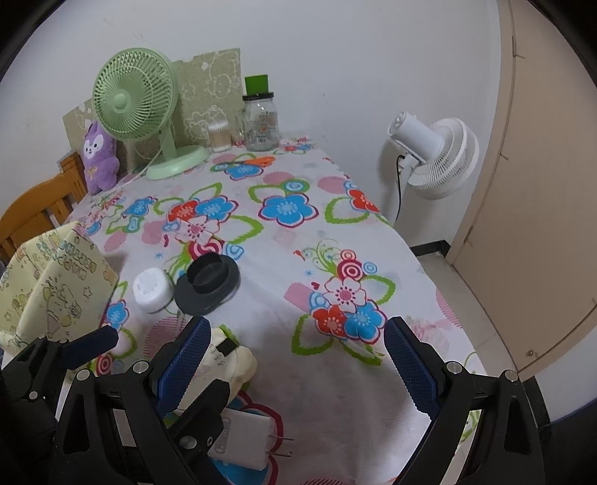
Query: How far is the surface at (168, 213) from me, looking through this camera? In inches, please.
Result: 12.9 in
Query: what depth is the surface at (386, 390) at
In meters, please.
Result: 0.142 m
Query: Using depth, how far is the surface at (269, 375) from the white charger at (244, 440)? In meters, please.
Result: 0.060 m
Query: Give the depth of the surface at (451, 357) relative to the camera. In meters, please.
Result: 0.153 m
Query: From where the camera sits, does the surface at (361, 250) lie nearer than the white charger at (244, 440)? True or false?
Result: false
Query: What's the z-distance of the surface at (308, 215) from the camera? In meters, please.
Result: 0.302 m
